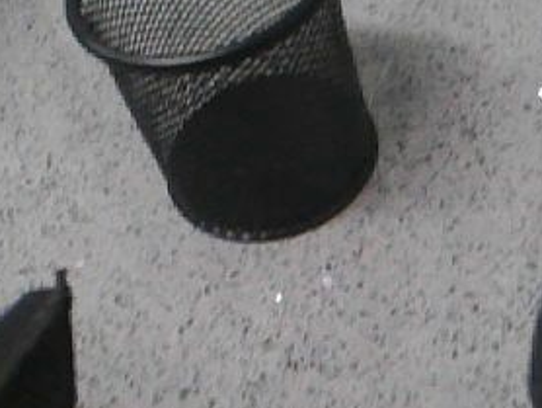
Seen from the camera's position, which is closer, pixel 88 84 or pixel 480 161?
pixel 480 161

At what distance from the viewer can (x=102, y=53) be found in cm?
27.7

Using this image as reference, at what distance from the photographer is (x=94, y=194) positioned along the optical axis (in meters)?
0.373

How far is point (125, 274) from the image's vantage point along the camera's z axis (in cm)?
34.6

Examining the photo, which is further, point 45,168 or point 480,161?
point 45,168

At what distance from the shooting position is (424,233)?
33.0 cm

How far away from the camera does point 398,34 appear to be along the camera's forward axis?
0.391 meters

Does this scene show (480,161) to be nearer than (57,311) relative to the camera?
No

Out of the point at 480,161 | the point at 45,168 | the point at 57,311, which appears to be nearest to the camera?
the point at 57,311

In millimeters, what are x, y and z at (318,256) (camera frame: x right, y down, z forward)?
(17, 18, 334)

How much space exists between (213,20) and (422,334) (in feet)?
0.455

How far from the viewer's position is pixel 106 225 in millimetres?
362

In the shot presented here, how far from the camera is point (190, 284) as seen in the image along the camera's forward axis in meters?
0.337

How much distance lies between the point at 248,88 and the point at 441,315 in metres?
0.097

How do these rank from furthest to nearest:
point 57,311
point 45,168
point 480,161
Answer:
point 45,168
point 480,161
point 57,311

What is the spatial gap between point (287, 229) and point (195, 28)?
8.4 centimetres

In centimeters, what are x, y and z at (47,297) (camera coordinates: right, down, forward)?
(-2.5, 1.0, 11.0)

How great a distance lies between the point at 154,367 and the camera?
0.320 metres

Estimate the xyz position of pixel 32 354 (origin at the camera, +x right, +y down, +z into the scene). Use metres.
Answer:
(-0.023, 0.015, 0.098)

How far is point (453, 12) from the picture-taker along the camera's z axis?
39.2 centimetres

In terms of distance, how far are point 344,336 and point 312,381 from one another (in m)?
0.018

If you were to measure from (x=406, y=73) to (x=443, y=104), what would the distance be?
23mm

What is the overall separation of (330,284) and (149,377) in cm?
6.6
